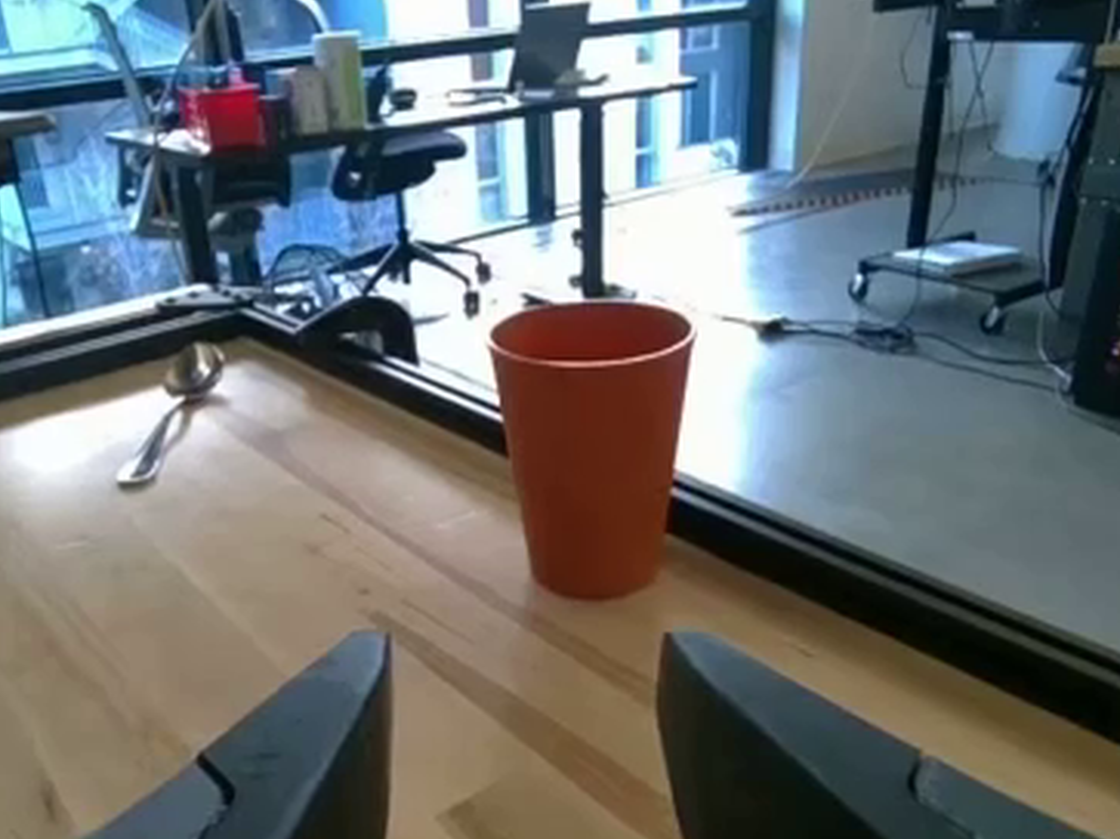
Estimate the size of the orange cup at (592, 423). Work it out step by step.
Physical span ≈ 11.9 cm
Edges: (592, 303), (592, 596)
Span in the image = 596 − 303 = 293 px
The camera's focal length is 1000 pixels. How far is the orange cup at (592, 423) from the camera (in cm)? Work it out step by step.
Depth = focal length × physical span ÷ span in the image = 1000 × 11.9 ÷ 293 = 40.6 cm
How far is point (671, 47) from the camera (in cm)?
487.3
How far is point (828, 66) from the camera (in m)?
5.071
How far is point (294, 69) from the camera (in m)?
2.309
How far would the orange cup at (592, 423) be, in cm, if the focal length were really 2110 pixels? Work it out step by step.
Depth = focal length × physical span ÷ span in the image = 2110 × 11.9 ÷ 293 = 85.7 cm
